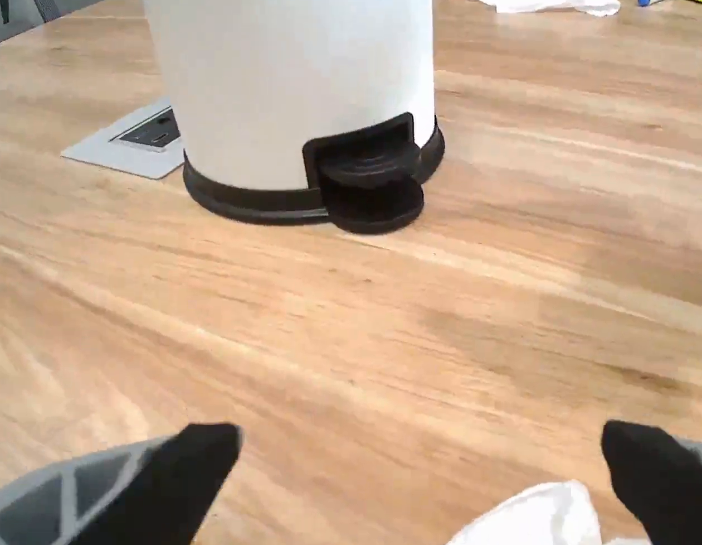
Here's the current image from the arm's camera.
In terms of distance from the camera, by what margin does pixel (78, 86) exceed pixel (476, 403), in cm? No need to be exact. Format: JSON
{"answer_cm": 36}
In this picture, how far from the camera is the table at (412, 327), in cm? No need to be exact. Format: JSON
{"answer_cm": 25}
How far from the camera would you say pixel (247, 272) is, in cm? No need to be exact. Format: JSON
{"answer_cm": 30}
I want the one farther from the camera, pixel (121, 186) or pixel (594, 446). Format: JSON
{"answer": "pixel (121, 186)"}
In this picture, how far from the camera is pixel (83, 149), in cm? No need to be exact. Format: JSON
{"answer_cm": 45}
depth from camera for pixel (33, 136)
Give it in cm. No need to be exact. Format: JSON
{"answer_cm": 48}
